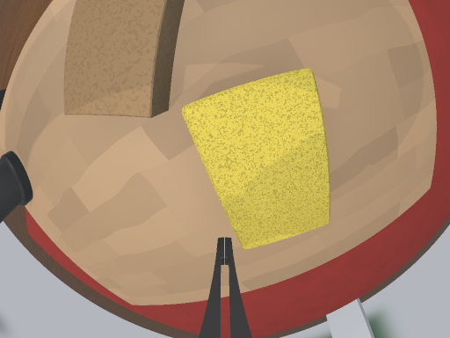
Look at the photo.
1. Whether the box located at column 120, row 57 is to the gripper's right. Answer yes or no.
no
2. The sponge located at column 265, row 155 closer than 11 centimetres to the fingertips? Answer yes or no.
yes
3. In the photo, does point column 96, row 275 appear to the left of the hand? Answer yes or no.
yes
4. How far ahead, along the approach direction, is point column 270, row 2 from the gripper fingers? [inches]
about 1.1 inches
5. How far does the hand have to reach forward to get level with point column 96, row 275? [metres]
about 0.033 metres
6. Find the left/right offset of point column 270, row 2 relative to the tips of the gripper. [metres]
right 0.032 metres
